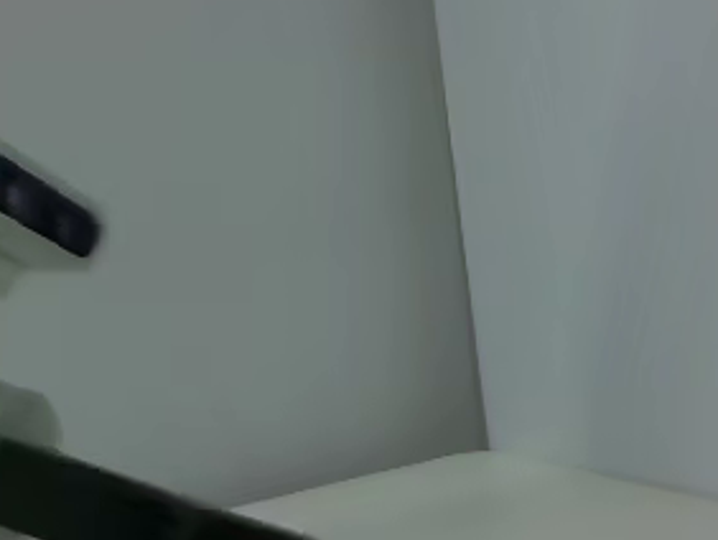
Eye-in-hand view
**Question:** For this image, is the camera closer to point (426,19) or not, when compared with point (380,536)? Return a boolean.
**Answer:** false

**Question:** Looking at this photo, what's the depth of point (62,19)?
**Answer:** Close to 32.6 inches.

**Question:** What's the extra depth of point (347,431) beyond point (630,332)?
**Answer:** 4.9 inches.

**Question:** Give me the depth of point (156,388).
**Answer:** Point (156,388) sits about 34.6 inches away.

